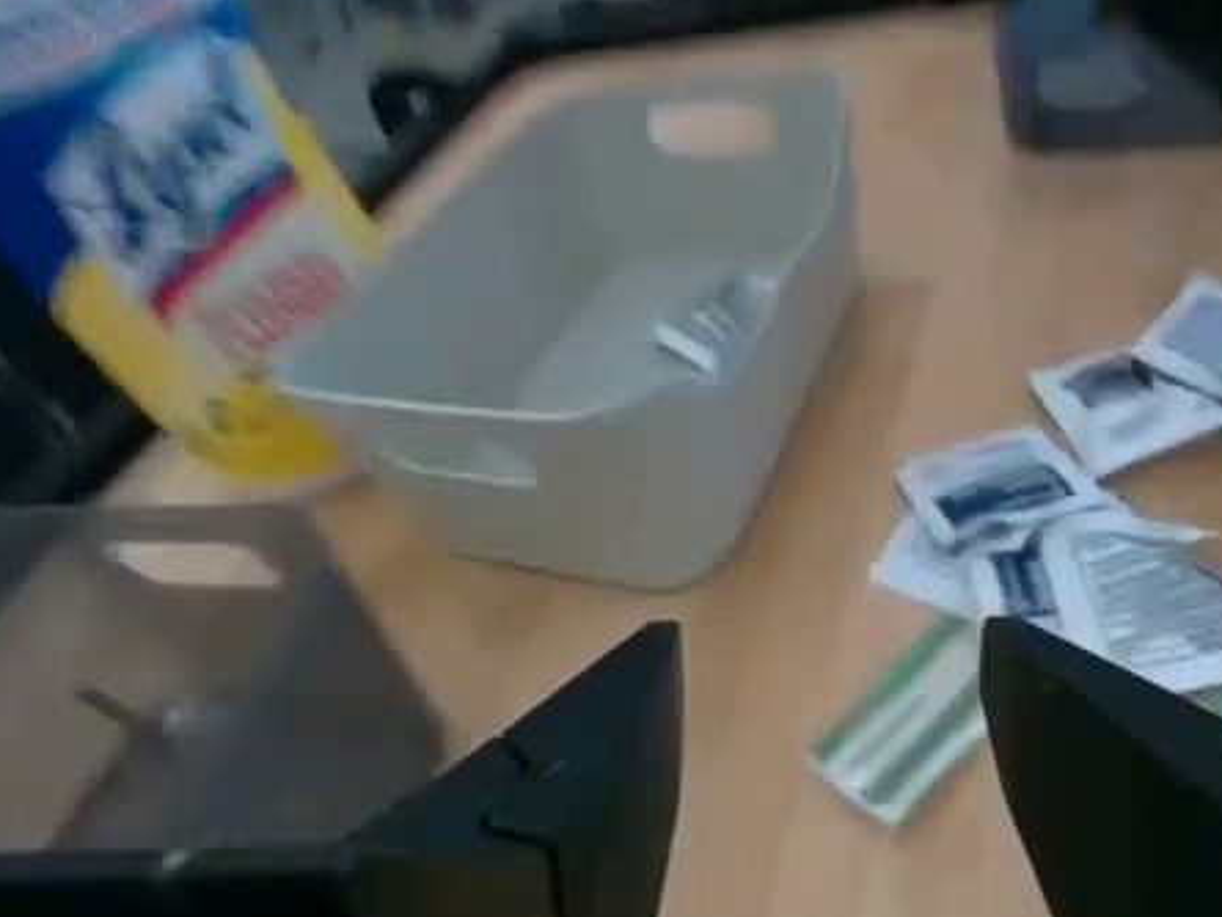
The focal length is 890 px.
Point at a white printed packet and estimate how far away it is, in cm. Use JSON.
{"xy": [1000, 483], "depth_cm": 26.7}
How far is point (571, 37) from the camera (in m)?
0.636
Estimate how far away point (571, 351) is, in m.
0.377
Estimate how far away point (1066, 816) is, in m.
0.084
